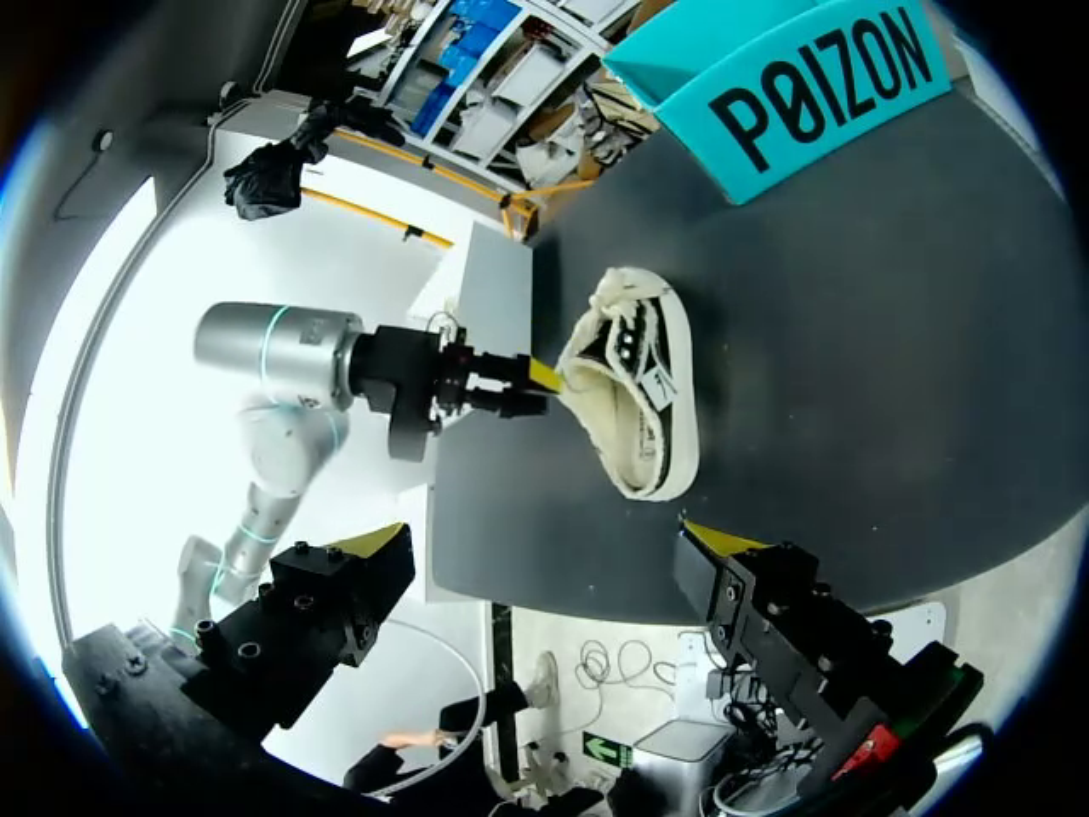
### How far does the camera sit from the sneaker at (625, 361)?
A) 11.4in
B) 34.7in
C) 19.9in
A) 11.4in

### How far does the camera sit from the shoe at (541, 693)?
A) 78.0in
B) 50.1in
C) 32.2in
B) 50.1in

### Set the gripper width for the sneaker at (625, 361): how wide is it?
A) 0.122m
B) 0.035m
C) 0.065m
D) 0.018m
A) 0.122m

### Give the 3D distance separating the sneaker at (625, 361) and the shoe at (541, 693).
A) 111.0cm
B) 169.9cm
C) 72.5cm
B) 169.9cm

